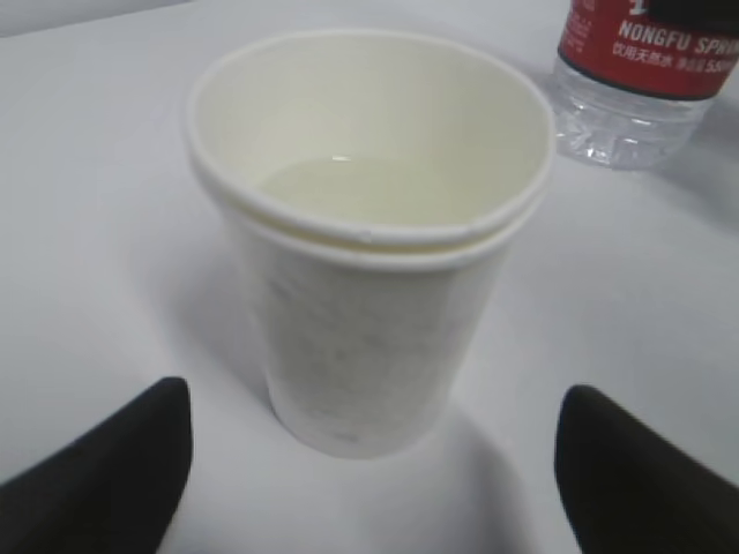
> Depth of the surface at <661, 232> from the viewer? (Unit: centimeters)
21.9cm
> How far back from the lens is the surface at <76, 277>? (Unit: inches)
7.3in
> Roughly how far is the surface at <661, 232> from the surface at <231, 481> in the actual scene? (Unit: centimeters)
17.8cm
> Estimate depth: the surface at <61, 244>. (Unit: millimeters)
197mm
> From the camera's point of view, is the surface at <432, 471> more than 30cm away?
no
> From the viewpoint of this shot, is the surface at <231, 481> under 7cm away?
no
